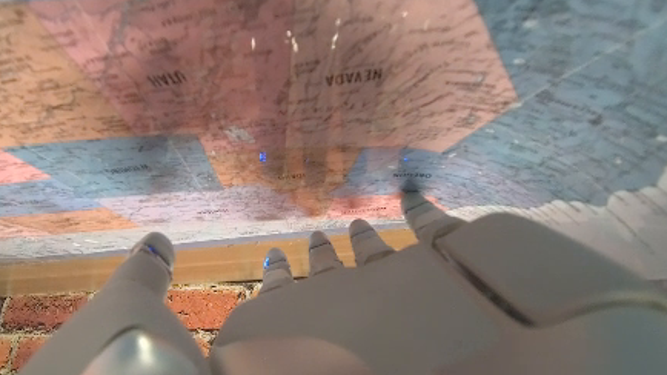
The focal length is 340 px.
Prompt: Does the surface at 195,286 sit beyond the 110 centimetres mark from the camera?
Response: no

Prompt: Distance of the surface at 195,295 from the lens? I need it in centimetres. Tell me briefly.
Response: Relative to the camera, the surface at 195,295 sits at a depth of 53.6 centimetres.

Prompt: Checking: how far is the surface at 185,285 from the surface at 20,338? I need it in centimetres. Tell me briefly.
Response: The distance of the surface at 185,285 from the surface at 20,338 is about 33.0 centimetres.

